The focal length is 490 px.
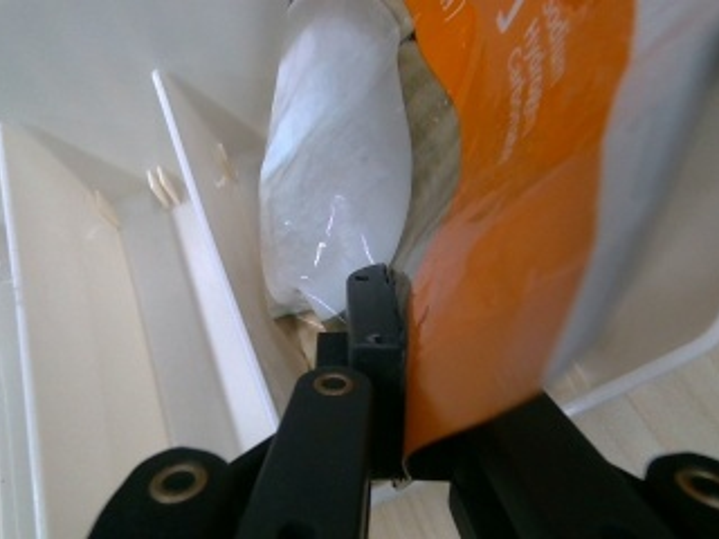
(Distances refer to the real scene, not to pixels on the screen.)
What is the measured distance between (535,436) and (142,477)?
4.8 centimetres

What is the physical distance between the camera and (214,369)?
0.550 ft

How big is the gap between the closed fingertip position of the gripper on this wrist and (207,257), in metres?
0.096

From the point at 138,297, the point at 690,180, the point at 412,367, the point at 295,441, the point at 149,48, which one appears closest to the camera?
the point at 295,441

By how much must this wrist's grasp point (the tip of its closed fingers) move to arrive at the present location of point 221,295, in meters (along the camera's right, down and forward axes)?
(-0.056, 0.001, 0.066)

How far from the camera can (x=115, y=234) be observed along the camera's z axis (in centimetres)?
18.5

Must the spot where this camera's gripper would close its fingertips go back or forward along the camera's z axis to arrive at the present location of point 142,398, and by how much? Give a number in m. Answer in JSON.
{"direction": "forward", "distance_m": 0.044}

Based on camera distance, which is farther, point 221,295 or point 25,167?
point 221,295

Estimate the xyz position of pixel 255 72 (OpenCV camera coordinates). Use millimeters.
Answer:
(-36, -67, 164)

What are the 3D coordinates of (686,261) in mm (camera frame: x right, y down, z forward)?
(85, -2, 130)

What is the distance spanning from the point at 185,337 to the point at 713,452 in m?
0.173

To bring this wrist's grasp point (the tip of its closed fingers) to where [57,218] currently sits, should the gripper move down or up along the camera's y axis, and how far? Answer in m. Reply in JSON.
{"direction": "up", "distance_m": 0.024}

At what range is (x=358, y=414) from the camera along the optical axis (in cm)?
6.5

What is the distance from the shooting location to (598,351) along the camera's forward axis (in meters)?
0.162

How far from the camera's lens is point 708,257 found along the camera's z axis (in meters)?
0.123

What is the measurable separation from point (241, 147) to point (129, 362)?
3.54 inches

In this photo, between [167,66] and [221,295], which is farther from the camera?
[221,295]

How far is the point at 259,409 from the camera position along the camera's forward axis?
0.160 meters

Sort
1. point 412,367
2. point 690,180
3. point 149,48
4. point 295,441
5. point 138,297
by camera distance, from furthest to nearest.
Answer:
point 138,297 > point 149,48 > point 690,180 > point 412,367 > point 295,441

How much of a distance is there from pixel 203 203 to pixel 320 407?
75 mm

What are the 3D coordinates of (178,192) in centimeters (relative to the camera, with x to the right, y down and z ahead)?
(-7.2, -3.1, 19.2)

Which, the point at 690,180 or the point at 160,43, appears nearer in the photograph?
the point at 690,180

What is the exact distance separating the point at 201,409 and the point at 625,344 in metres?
0.139

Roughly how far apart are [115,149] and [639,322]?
0.181 m

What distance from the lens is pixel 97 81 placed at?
145mm

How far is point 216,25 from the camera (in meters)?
0.145

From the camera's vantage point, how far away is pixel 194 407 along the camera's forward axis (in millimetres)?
163
